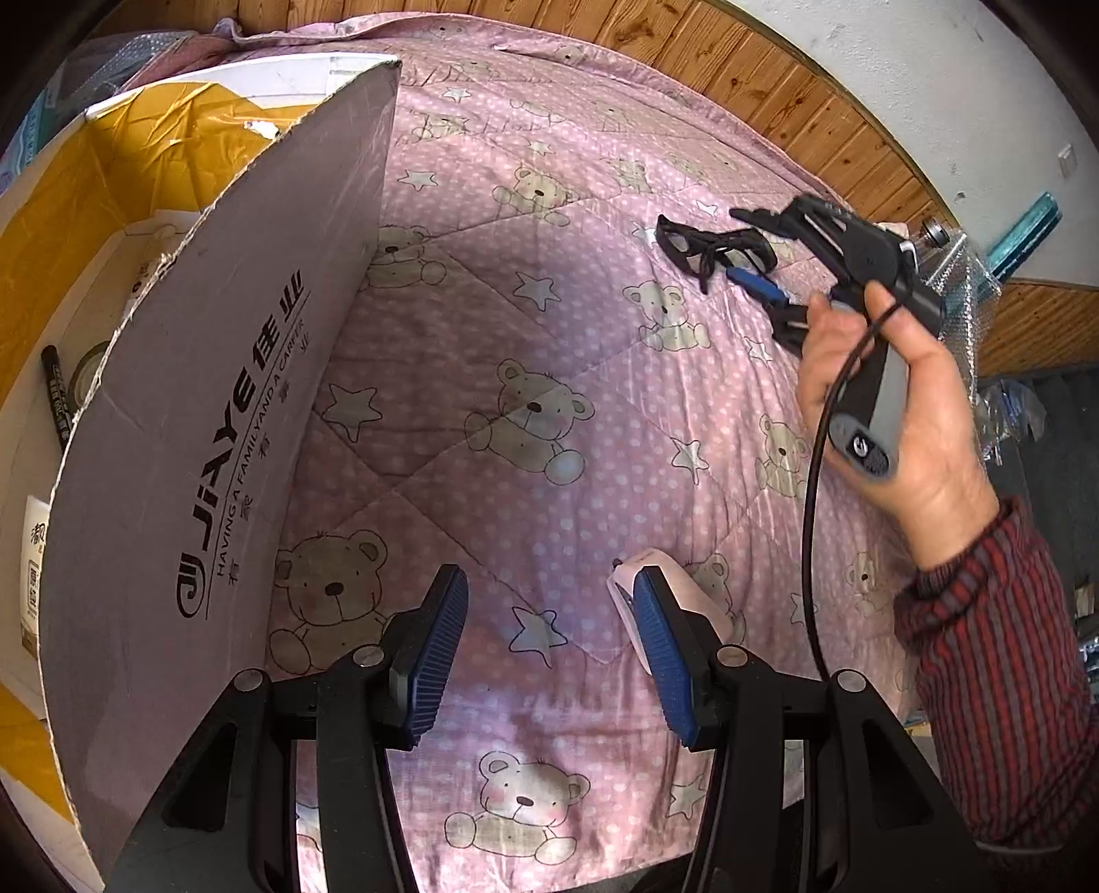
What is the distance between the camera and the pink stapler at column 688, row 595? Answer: Approximately 7 inches.
